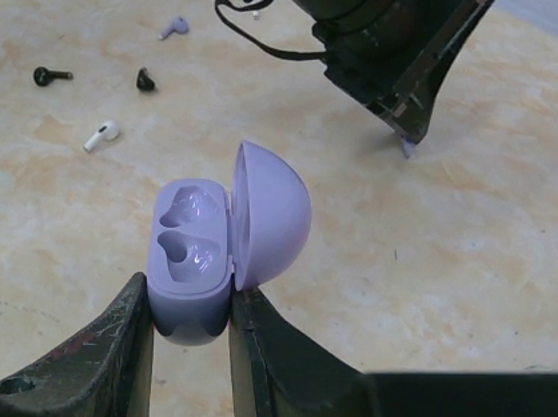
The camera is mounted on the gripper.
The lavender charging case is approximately 4.7 cm in width.
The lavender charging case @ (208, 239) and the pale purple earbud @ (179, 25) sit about 42.3 cm from each other.
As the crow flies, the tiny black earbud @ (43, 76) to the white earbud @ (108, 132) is 9.9 cm.
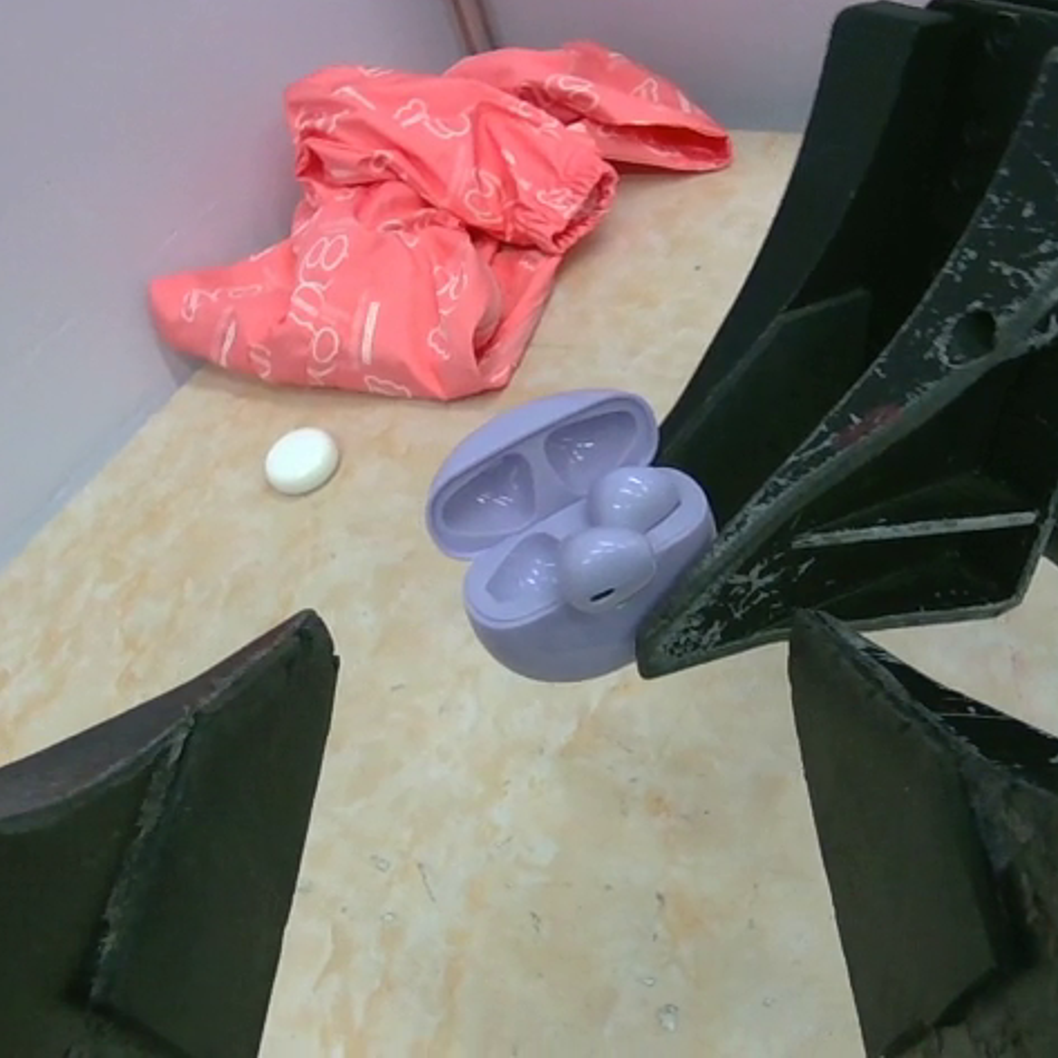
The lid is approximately 2.0 cm in width.
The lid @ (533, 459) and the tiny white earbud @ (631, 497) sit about 1.9 cm from each other.
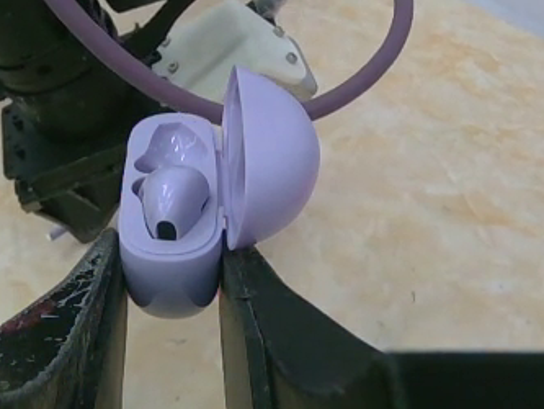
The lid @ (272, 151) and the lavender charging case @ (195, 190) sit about 1.8 cm from each other.
